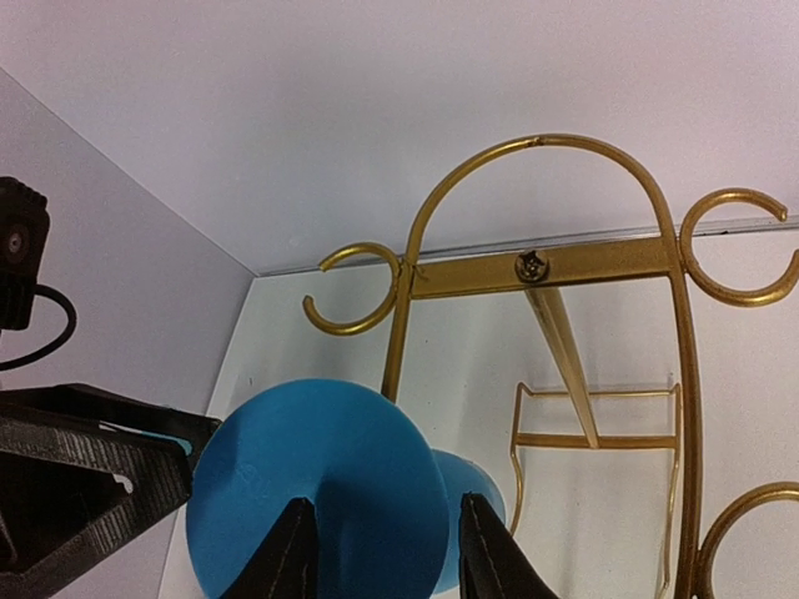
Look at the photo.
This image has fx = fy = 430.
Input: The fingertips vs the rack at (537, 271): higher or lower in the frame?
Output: lower
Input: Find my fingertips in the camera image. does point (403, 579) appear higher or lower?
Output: lower
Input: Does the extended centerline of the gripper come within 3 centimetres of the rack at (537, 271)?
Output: no
